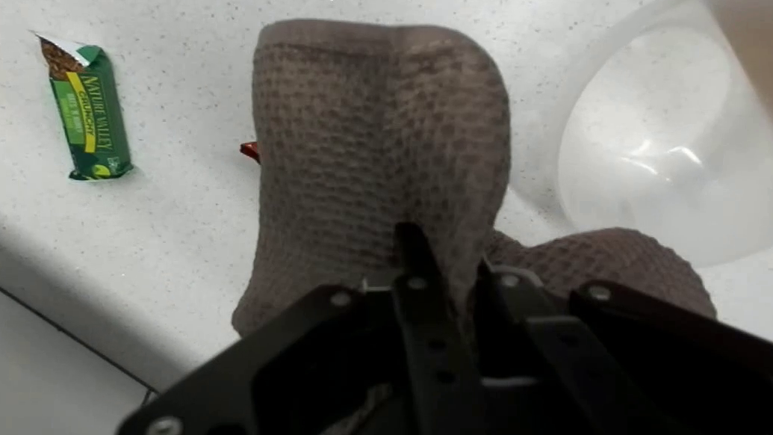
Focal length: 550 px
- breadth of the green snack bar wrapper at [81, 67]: 44 millimeters
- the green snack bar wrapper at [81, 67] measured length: 111 millimeters
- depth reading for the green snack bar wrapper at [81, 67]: 403 millimeters
